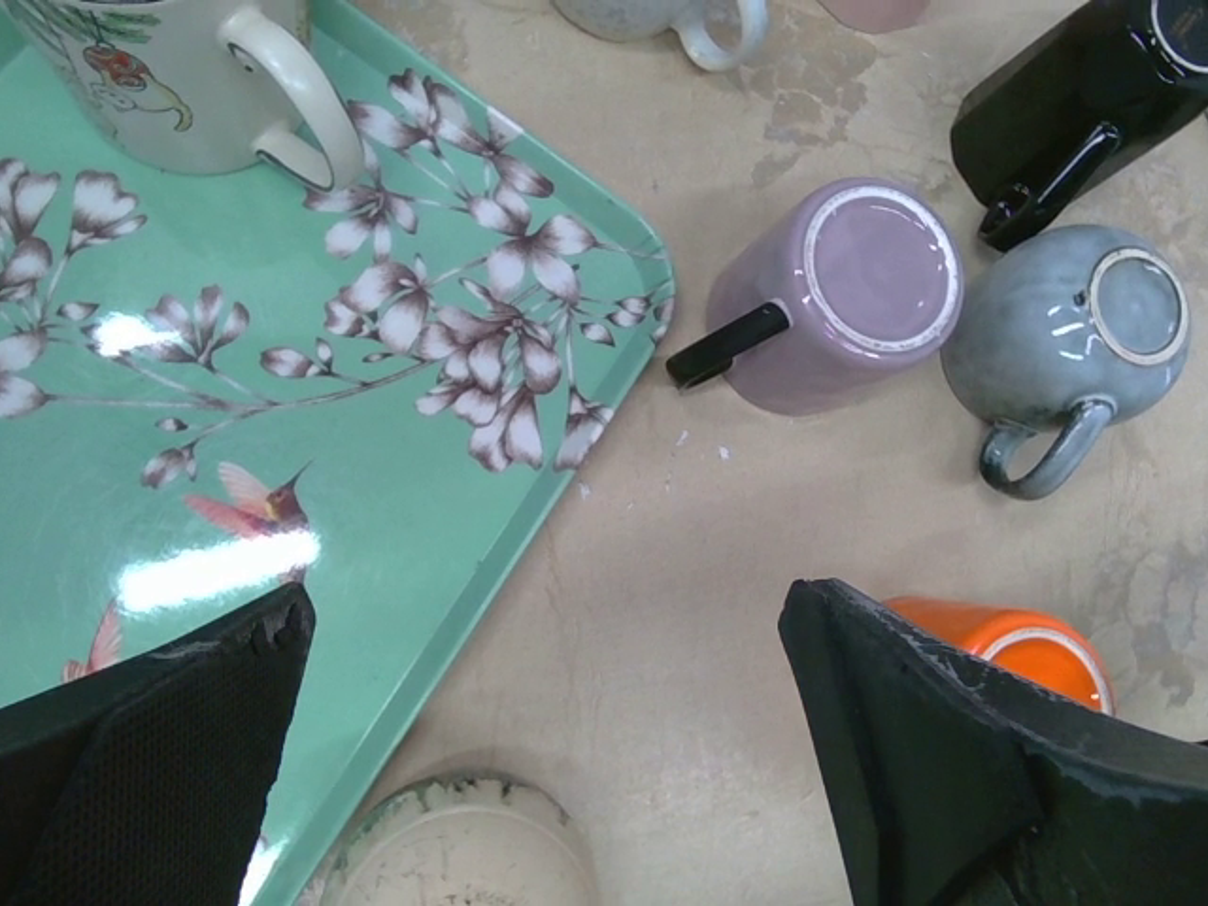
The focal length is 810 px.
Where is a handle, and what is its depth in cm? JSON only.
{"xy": [259, 48], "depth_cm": 26.6}
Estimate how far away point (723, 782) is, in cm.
37.1
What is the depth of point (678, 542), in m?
0.381
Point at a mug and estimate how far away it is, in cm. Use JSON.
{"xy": [838, 297], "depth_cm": 32.0}
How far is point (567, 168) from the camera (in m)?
0.373
